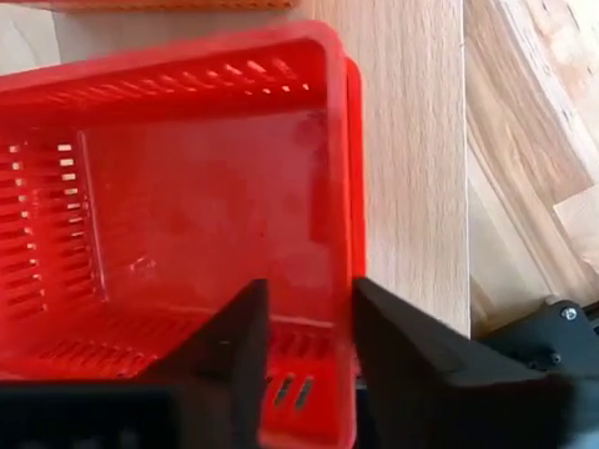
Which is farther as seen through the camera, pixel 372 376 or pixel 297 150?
pixel 297 150

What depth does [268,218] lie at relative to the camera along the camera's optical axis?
18.4cm

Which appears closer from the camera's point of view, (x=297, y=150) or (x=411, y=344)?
(x=411, y=344)

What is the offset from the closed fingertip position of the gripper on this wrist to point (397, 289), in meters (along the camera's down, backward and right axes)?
(0.015, -0.103, 0.046)

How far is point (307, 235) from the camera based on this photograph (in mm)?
179

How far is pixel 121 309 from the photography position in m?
0.215

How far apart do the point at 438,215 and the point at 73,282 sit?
188 mm

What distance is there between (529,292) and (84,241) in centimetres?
33.9

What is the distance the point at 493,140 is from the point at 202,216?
249 mm

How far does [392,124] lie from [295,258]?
0.080m

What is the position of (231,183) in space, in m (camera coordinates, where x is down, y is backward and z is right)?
(-0.019, -0.185, -0.031)

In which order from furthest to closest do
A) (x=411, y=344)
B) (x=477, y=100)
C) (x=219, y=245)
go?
(x=477, y=100) → (x=219, y=245) → (x=411, y=344)

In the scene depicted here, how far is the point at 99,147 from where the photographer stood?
0.200m

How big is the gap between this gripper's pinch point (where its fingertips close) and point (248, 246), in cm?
8.3

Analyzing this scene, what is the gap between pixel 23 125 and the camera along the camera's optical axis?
176 mm

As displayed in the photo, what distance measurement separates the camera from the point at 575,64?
0.312 metres

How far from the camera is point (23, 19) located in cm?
34.4

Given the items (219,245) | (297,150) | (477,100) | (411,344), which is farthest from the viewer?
(477,100)

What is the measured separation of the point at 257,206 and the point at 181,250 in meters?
0.047

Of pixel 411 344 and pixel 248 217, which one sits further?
pixel 248 217

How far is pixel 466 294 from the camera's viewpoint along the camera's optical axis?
0.697ft

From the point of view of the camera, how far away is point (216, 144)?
0.596 ft

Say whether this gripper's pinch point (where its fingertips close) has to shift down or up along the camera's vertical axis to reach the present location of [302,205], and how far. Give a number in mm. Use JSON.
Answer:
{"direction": "up", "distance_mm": 27}

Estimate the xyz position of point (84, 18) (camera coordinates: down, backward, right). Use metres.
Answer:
(-0.104, -0.196, -0.108)

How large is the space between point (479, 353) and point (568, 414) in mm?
30

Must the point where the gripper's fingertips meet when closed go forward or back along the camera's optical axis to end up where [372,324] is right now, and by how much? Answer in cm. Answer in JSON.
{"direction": "back", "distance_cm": 2.2}

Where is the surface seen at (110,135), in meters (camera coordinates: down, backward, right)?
(-0.044, -0.196, -0.094)
